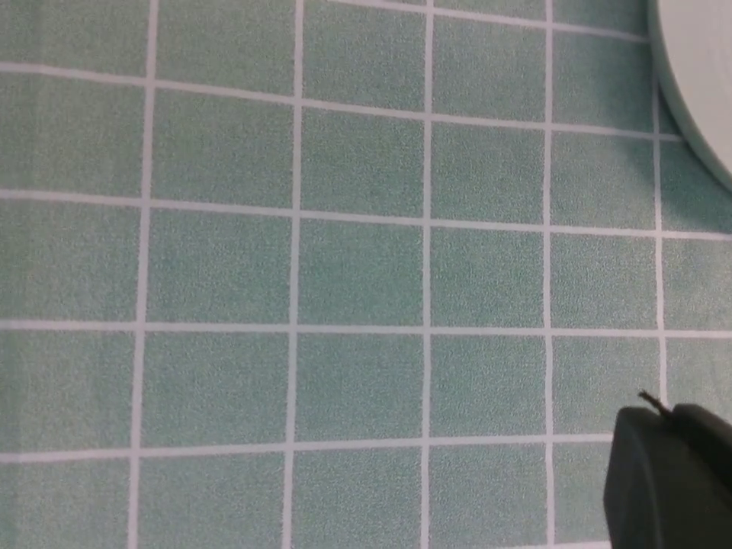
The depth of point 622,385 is 266 mm.
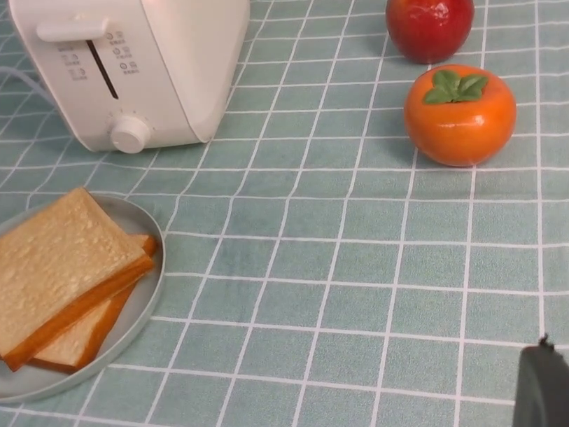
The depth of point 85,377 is 435 mm.
